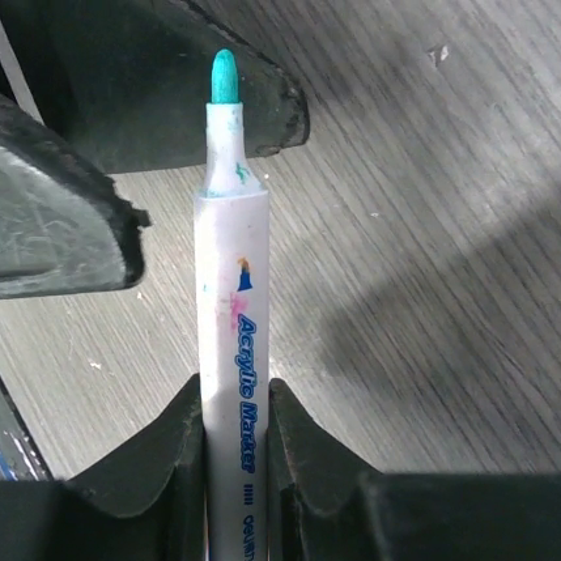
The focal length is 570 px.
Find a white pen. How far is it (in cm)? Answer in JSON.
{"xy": [232, 199], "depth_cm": 8.6}
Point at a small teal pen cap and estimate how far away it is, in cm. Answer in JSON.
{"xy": [224, 71], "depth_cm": 9.0}
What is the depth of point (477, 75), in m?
0.104
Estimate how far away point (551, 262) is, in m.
0.105
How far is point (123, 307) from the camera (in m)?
0.215
